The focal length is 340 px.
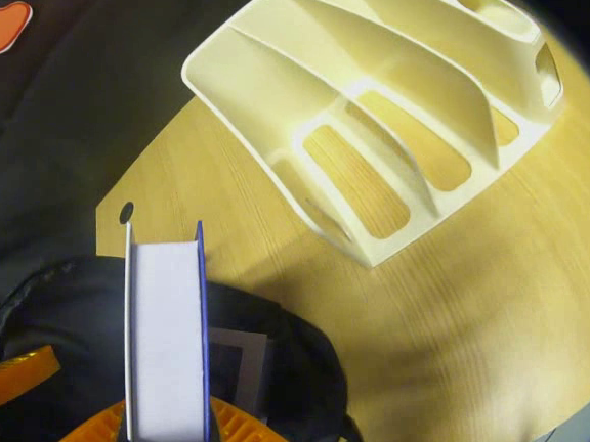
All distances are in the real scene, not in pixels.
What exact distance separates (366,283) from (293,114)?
23.9 cm

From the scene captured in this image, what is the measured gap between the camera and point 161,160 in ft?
2.050

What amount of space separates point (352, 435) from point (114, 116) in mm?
695

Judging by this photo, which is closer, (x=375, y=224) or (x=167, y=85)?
(x=375, y=224)

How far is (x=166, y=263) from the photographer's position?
143 mm

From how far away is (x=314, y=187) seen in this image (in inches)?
14.93

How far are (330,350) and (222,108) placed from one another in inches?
10.97

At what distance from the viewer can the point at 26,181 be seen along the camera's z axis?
554mm

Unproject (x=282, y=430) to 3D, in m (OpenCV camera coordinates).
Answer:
(0.008, 0.219, 0.258)

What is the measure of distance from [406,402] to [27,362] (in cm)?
33.2

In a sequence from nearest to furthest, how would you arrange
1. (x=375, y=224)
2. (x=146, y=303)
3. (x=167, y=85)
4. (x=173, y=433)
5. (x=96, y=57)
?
(x=173, y=433), (x=146, y=303), (x=375, y=224), (x=96, y=57), (x=167, y=85)

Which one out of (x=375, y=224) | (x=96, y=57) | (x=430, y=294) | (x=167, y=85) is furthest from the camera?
(x=167, y=85)

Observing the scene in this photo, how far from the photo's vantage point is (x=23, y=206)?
1.976 feet

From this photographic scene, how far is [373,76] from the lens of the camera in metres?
0.380

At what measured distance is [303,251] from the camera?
14.51 inches

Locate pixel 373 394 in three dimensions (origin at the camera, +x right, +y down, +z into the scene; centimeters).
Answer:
(8.8, 16.7, 26.0)

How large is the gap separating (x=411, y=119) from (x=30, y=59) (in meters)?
0.563

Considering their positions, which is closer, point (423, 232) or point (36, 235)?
point (423, 232)

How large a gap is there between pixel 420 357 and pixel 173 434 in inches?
8.83

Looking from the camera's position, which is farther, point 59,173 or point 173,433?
point 59,173

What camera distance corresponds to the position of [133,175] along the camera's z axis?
682mm

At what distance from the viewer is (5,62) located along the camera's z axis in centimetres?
32.9

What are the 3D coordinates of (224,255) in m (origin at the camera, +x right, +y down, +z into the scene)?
(-0.094, 0.052, 0.433)
